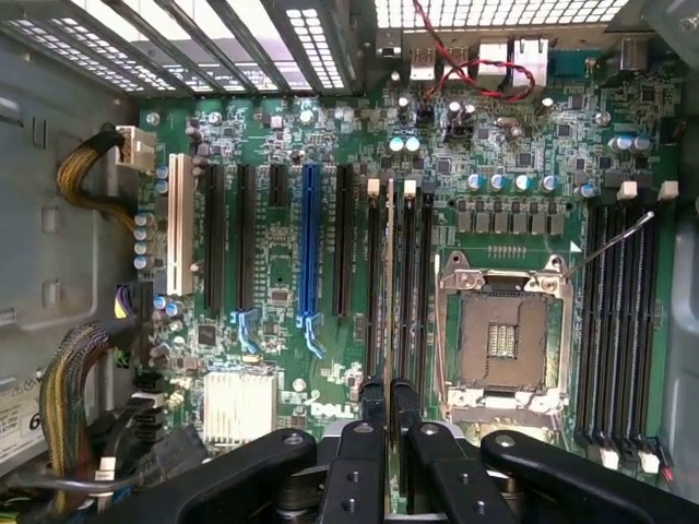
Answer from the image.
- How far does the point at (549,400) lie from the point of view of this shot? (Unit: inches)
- Roughly 9.8 in.
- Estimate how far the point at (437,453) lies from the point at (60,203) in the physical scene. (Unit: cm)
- About 22.8 cm, straight-line.
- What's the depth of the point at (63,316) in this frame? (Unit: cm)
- 23.1 cm from the camera.
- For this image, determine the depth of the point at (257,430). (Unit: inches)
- Its depth is about 10.5 in.
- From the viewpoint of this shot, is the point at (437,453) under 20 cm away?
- yes
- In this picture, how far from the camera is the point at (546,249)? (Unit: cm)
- Its depth is about 24.7 cm.
